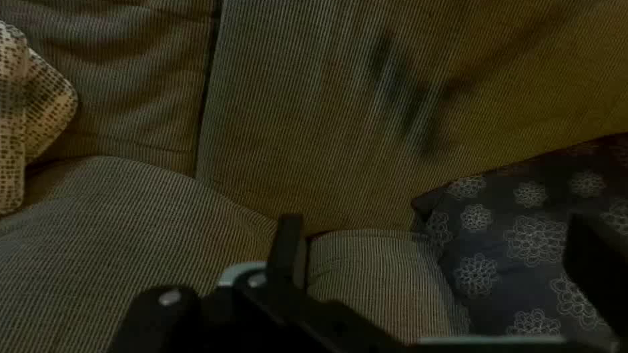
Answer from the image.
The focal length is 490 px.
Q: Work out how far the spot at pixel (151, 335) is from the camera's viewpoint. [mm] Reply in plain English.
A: Seen from the camera, the spot at pixel (151, 335) lies at a depth of 98 millimetres.
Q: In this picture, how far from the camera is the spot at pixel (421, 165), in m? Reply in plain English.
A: Along the camera's viewing axis, the spot at pixel (421, 165) is 0.866 metres out.
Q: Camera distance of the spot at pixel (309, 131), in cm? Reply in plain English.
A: In this image, the depth of the spot at pixel (309, 131) is roughly 82.2 centimetres.
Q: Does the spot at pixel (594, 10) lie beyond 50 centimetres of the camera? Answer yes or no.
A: Yes
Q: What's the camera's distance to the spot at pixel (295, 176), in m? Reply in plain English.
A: Measured from the camera, the spot at pixel (295, 176) is 0.861 metres away.
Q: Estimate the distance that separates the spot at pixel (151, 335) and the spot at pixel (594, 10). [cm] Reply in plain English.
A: The straight-line distance between the spot at pixel (151, 335) and the spot at pixel (594, 10) is 82.3 centimetres.
